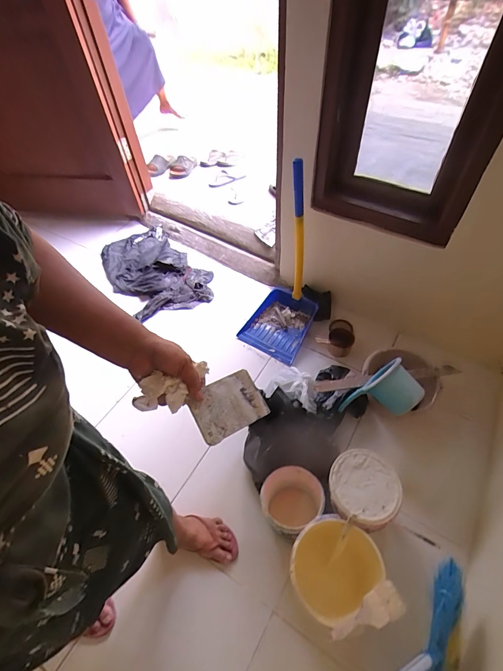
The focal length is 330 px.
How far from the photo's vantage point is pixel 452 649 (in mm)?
674

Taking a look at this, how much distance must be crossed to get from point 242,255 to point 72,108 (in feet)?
2.964

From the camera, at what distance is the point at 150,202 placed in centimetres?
169.9

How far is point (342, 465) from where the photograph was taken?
86.1 cm

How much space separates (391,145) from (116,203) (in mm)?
1721

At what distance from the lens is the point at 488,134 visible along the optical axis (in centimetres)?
83.2

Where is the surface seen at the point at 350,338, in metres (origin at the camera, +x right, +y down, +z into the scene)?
(0.360, 0.009, 1.205)

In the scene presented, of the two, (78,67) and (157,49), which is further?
(157,49)

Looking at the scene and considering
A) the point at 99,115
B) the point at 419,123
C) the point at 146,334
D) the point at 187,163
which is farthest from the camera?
the point at 419,123

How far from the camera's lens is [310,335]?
134.9 cm

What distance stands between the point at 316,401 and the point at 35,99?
66.43 inches

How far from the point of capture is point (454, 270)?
1.111m

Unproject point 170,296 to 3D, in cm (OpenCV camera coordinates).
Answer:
(-35.3, -17.1, 143.5)

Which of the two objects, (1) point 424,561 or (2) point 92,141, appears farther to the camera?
(2) point 92,141

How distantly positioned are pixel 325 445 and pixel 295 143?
89.9 cm

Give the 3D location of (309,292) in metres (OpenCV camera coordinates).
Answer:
(0.240, -0.177, 1.368)

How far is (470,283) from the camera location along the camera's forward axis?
3.661ft

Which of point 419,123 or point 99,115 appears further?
point 419,123

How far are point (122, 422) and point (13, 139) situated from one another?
148.1 cm

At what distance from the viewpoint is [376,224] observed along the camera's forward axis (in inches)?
42.35

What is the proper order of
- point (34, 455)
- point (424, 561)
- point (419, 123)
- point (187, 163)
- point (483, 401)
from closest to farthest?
point (34, 455), point (424, 561), point (483, 401), point (187, 163), point (419, 123)

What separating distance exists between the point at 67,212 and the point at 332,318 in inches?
59.93

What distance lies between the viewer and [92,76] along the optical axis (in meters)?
1.254
